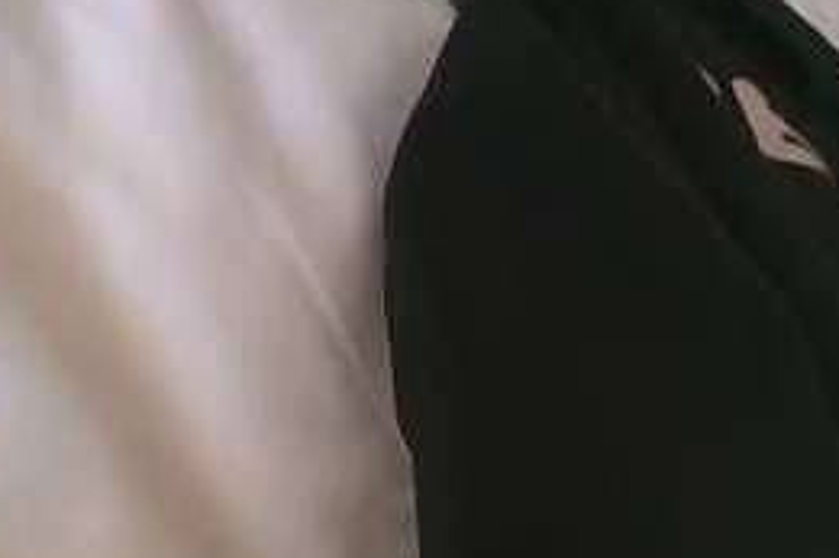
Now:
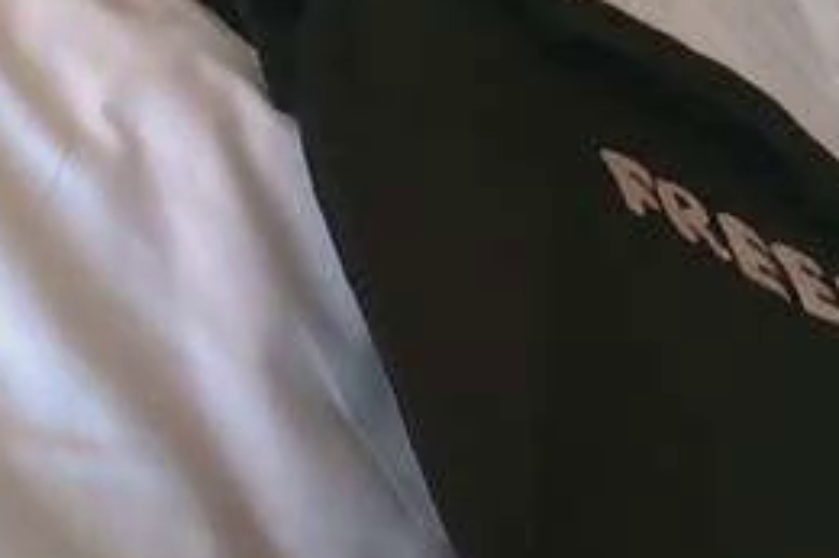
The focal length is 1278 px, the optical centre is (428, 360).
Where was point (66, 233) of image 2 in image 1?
out of view
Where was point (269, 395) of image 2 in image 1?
[212, 275]
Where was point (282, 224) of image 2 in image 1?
[227, 51]
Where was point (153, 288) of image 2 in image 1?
[32, 109]
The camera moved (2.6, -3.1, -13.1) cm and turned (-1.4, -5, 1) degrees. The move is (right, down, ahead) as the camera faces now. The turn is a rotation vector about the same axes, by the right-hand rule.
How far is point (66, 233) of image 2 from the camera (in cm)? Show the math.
In image 1: out of view, so can't triangulate
Estimated depth ≈ 37.2 cm
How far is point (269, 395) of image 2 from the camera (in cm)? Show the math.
In image 1: (212, 275)
Lens distortion: small
With the camera's turn undone = (212, 275) rotated by (1.4, 5, -1) degrees = (323, 247)
Disparity in y = 247 - 395 = -148 px
Pixels from centre = 247 - 360 = -113 px
Depth = (focal length · move down - pixels from centre · move ahead) / disparity = (1278 · (-3.1) - (-113) · (-13.1)) / (-148) = (-3961.8 - 1480.3) / (-148) = -5442.1 / (-148) = 36.8 cm
